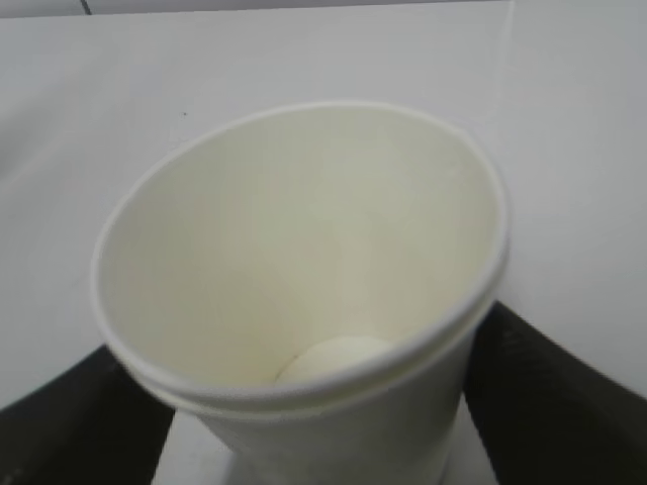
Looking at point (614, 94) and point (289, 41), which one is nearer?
point (614, 94)

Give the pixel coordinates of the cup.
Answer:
(304,304)

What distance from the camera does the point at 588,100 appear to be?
0.824ft

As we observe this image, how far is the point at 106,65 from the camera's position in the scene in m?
0.395

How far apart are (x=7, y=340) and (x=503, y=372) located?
19.1 cm

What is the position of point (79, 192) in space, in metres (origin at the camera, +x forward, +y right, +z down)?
(0.267, -0.132, -0.017)

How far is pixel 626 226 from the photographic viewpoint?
18.8 centimetres

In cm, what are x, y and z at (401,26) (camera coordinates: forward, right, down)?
(35.5, 5.4, -14.1)

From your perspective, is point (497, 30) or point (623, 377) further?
point (497, 30)

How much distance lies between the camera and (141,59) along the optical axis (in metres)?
0.392

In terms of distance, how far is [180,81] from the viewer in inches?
13.77

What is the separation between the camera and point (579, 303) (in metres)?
0.167

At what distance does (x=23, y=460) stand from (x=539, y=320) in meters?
0.149

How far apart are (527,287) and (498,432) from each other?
0.085 m

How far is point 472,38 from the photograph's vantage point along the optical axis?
32.2 cm

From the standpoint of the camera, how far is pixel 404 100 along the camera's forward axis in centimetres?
28.2

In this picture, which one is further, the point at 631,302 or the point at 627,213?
the point at 627,213

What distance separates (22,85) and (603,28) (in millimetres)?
415
